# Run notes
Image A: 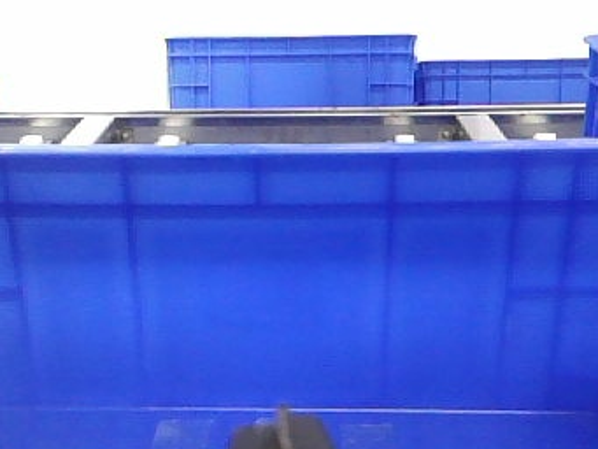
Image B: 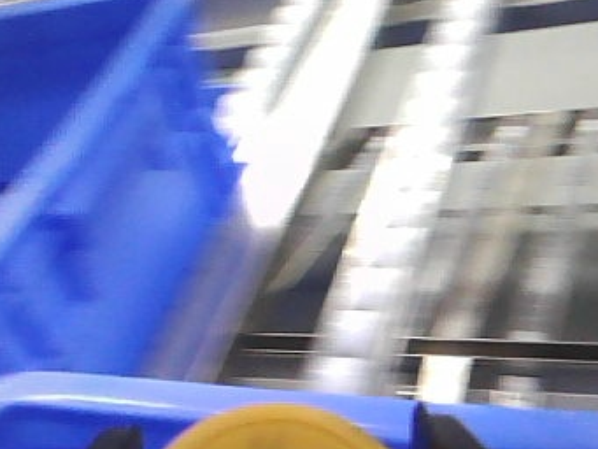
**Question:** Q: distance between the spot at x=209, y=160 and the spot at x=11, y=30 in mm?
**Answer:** 179 mm.

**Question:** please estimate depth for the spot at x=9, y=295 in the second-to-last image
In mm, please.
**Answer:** 476 mm.

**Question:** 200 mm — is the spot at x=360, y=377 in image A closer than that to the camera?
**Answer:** No.

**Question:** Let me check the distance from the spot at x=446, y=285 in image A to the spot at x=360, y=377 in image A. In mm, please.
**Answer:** 74 mm.

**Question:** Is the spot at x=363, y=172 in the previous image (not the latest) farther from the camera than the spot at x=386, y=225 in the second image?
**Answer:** No.

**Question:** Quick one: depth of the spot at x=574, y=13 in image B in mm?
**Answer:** 837 mm.

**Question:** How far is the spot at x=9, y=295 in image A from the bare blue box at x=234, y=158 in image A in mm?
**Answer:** 151 mm.

